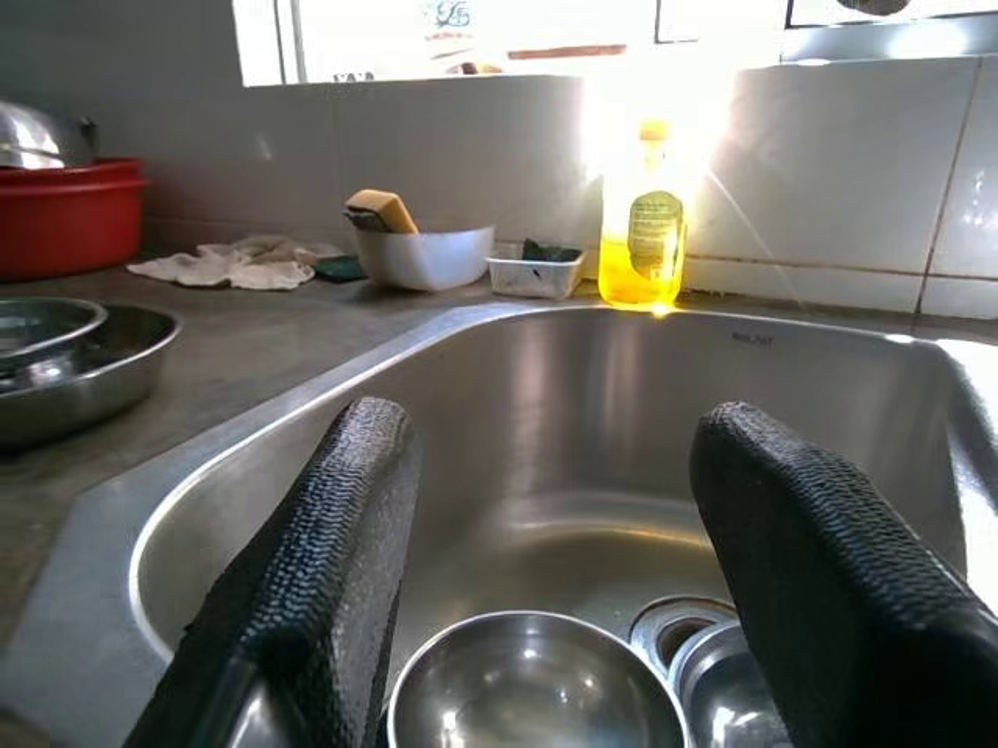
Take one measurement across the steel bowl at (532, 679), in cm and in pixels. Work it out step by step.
Real size: about 14.4 cm
Endpoints: (396, 679), (665, 679)
Size in pixels = 665 - 396 = 269 px
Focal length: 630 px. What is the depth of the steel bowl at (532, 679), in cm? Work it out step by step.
Depth = focal length * real size / size in pixels = 630 * 14.4 / 269 = 33.7 cm
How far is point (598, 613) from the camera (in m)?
0.474
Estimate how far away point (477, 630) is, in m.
0.368
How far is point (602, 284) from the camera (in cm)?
55.0
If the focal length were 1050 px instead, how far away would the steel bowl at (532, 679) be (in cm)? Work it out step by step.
Depth = focal length * real size / size in pixels = 1050 * 14.4 / 269 = 56.2 cm
